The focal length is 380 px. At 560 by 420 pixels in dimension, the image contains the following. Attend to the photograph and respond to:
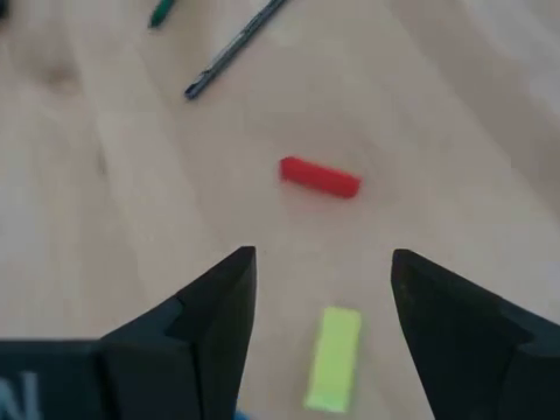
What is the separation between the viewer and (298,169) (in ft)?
0.760

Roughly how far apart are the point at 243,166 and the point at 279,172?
0.94 inches

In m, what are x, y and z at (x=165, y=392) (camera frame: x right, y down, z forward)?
(-0.016, 0.026, 0.055)

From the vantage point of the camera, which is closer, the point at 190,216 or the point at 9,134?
the point at 190,216

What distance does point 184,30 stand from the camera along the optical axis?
0.297 meters

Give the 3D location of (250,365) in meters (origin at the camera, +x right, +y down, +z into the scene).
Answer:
(-0.016, 0.082, 0.200)

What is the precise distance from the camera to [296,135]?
25.3cm

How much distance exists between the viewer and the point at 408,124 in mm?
251

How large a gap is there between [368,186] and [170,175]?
4.98 inches

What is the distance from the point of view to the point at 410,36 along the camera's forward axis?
0.281 metres

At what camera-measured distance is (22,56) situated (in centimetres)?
29.7

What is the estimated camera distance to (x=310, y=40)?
285mm

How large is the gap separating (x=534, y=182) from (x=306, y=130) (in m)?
0.146

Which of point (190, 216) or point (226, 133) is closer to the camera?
point (190, 216)

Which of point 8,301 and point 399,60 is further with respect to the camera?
point 399,60

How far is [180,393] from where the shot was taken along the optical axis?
0.059 m

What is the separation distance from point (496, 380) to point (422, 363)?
0.027 m

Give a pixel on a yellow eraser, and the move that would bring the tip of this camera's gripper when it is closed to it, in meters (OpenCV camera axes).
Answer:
[333,357], offset (0.015, 0.057, 0.084)
